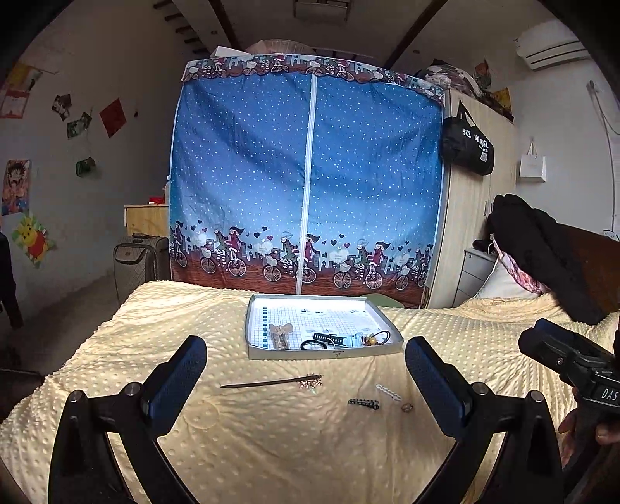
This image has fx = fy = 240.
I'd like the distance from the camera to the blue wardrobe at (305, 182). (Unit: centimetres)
111.1 centimetres
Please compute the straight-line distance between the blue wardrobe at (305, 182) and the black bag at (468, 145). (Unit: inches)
37.1 inches
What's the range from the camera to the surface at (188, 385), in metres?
0.079 metres
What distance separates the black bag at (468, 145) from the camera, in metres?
0.953 metres
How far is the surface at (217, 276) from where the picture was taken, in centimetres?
126.2 centimetres
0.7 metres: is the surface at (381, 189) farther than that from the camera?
Yes
